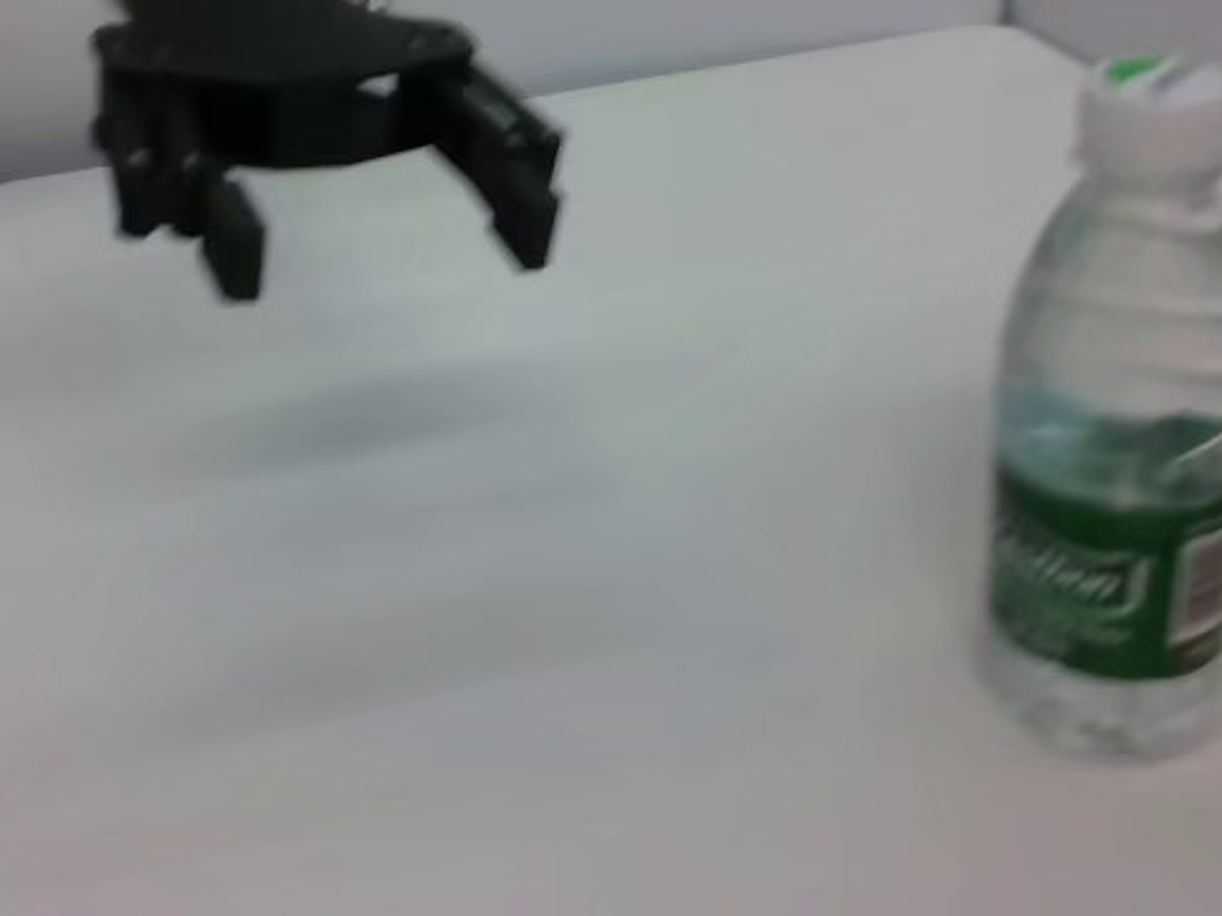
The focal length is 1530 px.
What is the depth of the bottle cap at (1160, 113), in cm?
35.1
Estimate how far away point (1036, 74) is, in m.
0.825
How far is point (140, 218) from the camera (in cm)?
40.5
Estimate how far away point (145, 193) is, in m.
0.398
